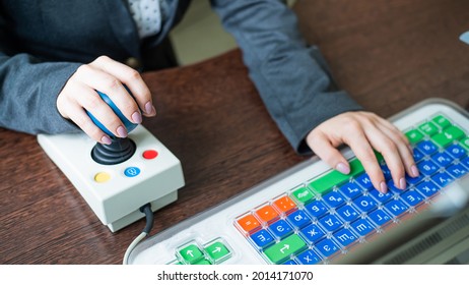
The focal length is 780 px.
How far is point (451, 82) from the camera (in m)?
1.084
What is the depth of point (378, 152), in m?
0.972
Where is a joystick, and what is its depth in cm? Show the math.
Position in the image: (117, 170)
Edge pixels: (38, 141), (177, 192)
Apparent span = √((177 − 38)² + (192 − 141)²) = 148 px
Actual span ≈ 16.5 cm
Distance from the camera = focal length × actual span ÷ apparent span = 780 × 16.5 ÷ 148 = 87.0 cm
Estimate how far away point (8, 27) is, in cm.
105.1
